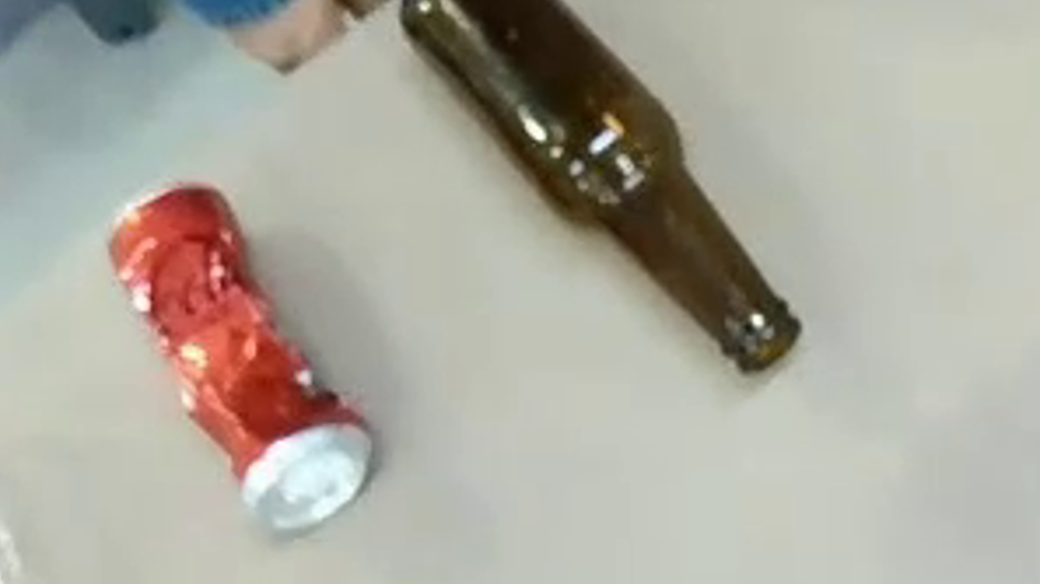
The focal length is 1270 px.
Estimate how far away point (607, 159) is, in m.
0.418
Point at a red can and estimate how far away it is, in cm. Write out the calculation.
Location: (243, 354)
Endpoints: (140, 199), (337, 513)
Apparent size = √((337 − 140)² + (513 − 199)²) = 371 px
Actual size ≈ 13.9 cm
Distance from the camera = focal length × actual size / apparent size = 1270 × 13.9 / 371 = 47.6 cm
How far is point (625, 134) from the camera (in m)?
0.418
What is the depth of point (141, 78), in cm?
183.2
